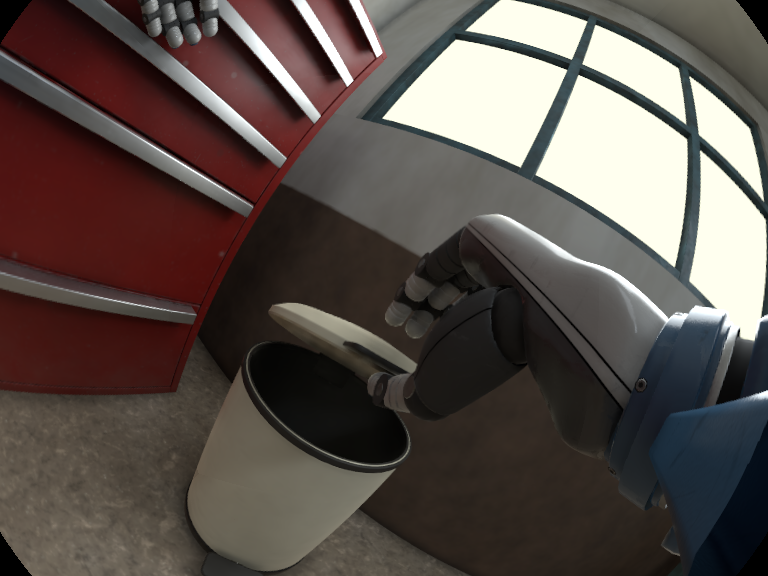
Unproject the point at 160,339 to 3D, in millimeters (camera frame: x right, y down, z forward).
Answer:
(-456, 105, 422)

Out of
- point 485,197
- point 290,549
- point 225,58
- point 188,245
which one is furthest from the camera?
point 485,197

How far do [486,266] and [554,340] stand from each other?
5.8 centimetres

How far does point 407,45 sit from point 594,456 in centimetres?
123.3

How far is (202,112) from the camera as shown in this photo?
0.953 ft

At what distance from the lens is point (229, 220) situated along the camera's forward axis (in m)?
0.450

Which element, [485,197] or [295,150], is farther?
[485,197]

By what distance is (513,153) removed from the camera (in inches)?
25.22

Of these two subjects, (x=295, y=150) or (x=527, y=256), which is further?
(x=295, y=150)

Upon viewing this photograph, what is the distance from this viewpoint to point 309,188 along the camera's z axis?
2.447ft

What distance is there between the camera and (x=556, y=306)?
0.251 feet

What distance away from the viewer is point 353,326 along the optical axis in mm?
259

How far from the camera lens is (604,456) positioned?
0.056 metres

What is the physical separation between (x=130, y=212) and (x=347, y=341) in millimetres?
388

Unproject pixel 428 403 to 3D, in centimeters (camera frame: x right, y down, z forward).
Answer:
(2.2, 5.7, 12.5)

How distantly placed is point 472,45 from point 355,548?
1635 millimetres

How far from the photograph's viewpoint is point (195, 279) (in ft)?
1.462

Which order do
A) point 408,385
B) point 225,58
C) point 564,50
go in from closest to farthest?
point 408,385 < point 225,58 < point 564,50

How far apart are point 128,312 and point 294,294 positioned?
0.423 meters

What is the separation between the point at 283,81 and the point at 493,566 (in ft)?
3.678

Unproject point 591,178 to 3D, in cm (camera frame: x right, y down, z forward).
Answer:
(56.7, -29.9, 55.7)

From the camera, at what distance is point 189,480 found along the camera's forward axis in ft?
1.085
